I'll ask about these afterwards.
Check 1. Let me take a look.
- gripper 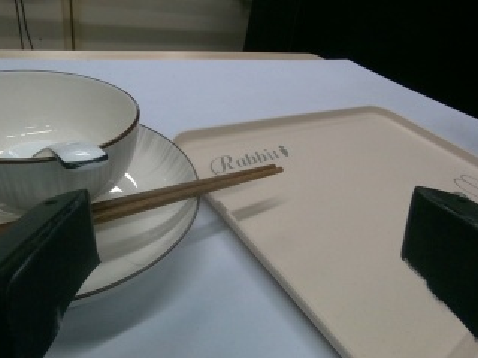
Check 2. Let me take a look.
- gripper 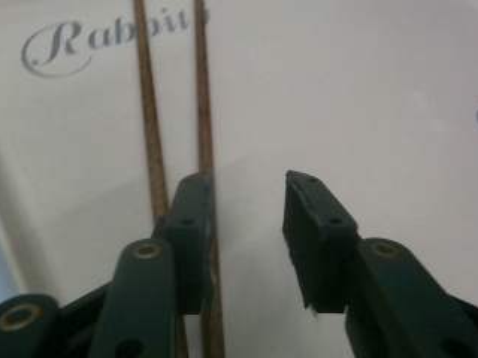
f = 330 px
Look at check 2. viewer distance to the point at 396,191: 164 millimetres.
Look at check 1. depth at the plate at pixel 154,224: 214 millimetres.
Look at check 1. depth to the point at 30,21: 1243 millimetres.
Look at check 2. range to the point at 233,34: 180 millimetres.
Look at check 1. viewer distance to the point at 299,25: 1366 millimetres.
